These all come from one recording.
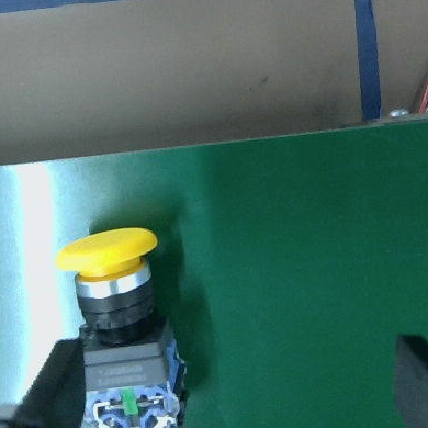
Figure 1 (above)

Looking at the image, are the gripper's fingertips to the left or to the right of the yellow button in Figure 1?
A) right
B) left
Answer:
A)
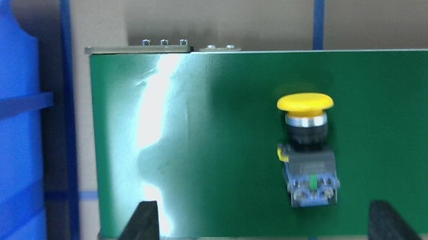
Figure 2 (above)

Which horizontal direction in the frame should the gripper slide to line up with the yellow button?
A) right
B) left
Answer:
A)
